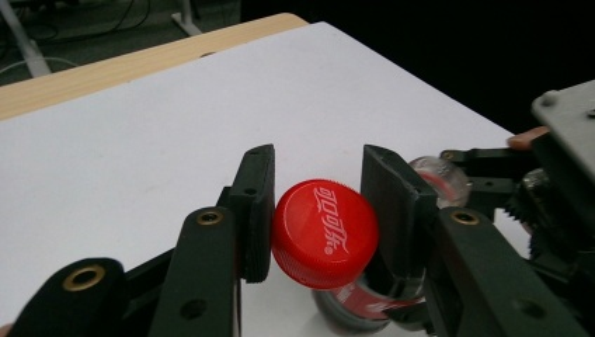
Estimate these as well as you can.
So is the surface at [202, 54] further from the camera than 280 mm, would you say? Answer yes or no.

Yes.

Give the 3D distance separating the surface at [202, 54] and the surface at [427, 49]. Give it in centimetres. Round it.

Roughly 57 cm.

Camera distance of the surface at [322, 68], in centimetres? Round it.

Roughly 48 cm.

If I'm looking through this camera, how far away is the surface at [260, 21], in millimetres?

Roughly 575 mm.

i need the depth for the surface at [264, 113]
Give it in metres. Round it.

Roughly 0.40 m.

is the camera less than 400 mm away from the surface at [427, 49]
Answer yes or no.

No.

